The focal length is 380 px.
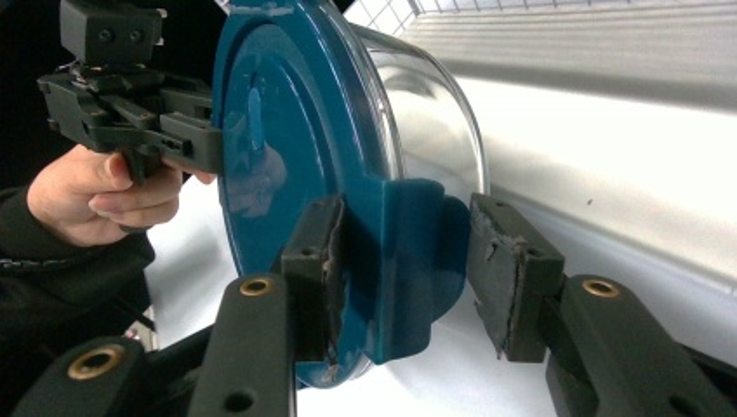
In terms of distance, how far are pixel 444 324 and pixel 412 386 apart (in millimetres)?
36

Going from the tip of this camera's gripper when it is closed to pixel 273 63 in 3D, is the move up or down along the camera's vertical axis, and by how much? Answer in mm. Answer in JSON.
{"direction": "up", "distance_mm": 54}

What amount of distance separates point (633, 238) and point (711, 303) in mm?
35

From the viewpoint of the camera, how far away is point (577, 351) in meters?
0.063

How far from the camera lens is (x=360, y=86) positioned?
0.088 meters

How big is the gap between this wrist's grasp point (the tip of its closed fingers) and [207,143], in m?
0.121

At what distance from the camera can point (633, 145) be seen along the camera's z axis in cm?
18.8

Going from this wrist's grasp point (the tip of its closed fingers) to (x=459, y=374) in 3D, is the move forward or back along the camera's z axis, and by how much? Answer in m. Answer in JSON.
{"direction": "forward", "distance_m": 0.075}

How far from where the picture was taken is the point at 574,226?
0.193 m

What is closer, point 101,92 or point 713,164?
point 713,164

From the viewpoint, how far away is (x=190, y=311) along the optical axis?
35.1 cm

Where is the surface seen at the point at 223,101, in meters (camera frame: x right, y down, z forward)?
(-0.071, -0.052, 0.186)

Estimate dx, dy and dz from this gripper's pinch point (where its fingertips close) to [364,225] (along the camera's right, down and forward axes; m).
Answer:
(-0.010, -0.003, -0.023)

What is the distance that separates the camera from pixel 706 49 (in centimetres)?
19.4

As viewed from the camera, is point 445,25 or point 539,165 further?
point 445,25

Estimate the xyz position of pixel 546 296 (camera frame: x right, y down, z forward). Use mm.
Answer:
(35, 17, 73)

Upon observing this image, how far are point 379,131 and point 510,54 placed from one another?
23.8 cm

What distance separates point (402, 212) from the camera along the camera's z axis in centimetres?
8.5

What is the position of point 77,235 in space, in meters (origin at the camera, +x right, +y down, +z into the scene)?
(-0.219, 0.021, 0.283)

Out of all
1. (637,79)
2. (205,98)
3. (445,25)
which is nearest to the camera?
(637,79)

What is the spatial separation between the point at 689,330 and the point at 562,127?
0.390 feet

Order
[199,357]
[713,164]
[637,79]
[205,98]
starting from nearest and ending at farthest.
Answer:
[199,357] → [713,164] → [637,79] → [205,98]

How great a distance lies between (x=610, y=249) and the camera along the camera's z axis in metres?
0.180

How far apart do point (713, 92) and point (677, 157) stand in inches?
1.57

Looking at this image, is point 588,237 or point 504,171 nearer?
point 588,237

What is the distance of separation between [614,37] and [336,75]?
0.752 ft

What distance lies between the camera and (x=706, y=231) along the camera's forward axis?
0.493ft
